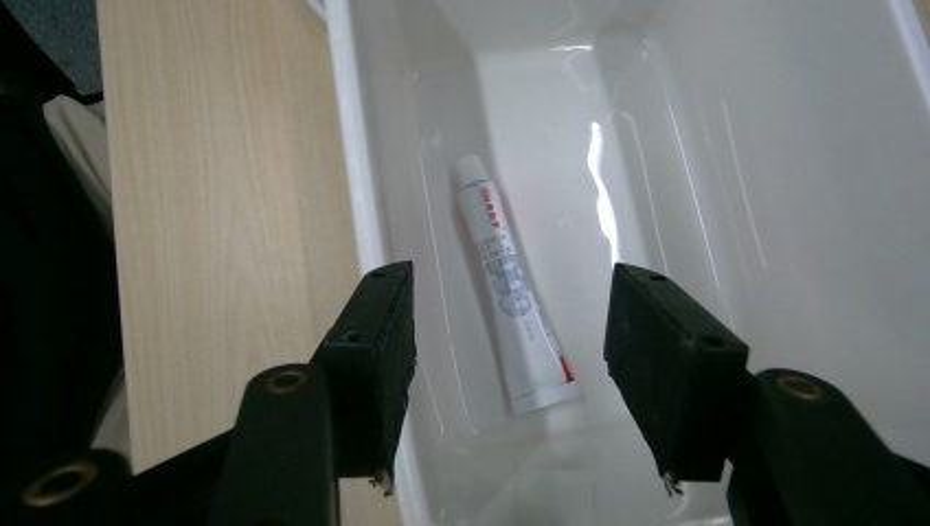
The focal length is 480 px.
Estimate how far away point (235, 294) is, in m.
0.260
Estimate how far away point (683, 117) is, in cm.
27.4
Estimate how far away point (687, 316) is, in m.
0.078
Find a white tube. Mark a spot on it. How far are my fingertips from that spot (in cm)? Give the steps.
Where the fingertips would meet: at (502, 290), depth ≈ 11.2 cm
White tube: at (514, 288), depth ≈ 23.9 cm
Forward = object depth - fingertip depth = 23.9 - 11.2 = 12.7 cm
Right of the fingertips ≈ 1.6 cm
Down from the fingertips ≈ 0.6 cm
Total distance = sqrt(forward^2 + right^2 + down^2) = sqrt(12.7^2 + 1.6^2 + 0.6^2) = 12.8 cm
